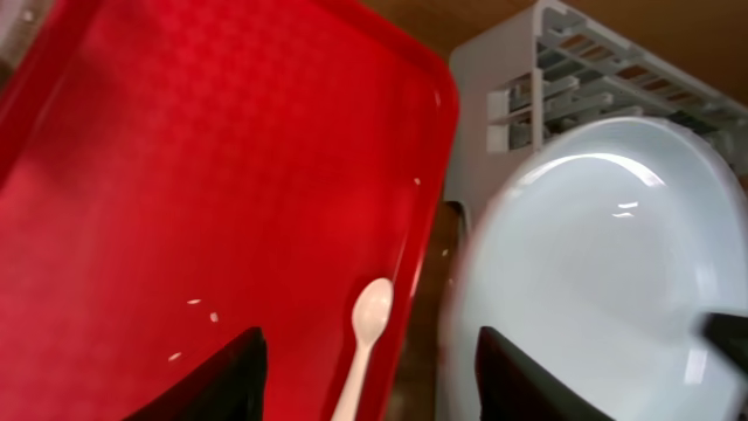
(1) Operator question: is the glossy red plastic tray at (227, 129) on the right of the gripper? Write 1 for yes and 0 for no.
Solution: 0
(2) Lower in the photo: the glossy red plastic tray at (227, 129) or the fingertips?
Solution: the fingertips
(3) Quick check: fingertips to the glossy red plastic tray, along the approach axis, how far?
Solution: 207 mm
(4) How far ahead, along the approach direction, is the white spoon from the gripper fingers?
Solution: 177 mm
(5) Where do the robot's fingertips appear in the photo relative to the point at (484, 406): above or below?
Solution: above
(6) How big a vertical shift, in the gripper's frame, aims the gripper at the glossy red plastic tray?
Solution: 4 mm up
